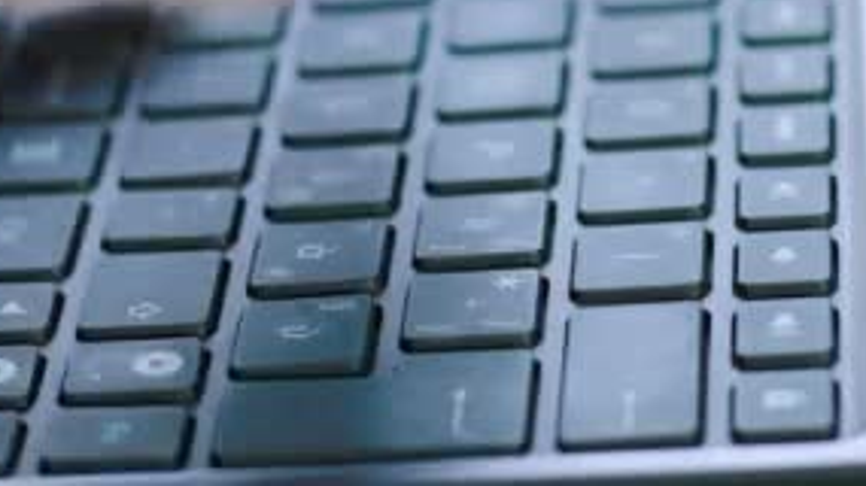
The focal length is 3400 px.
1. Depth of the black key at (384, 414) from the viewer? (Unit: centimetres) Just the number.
34.2
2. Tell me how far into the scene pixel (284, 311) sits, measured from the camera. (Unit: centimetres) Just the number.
35.5
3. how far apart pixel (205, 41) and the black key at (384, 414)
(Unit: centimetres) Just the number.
7.5
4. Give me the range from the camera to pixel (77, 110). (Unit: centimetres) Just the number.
39.0
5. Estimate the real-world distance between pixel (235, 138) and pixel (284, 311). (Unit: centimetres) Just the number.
3.5
